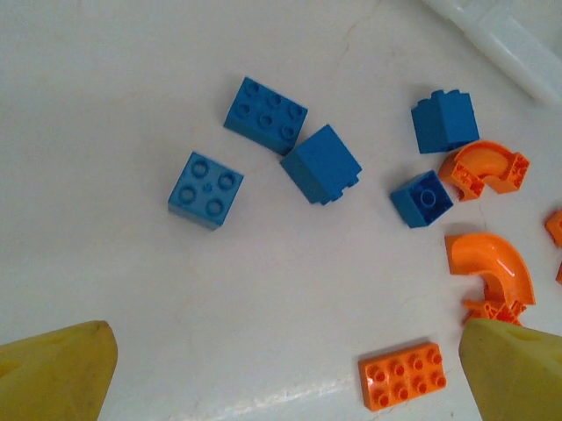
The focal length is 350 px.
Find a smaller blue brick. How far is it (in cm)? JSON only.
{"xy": [262, 116], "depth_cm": 22.0}
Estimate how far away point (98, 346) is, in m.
0.087
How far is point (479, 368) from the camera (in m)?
0.086
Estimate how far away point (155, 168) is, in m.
0.218
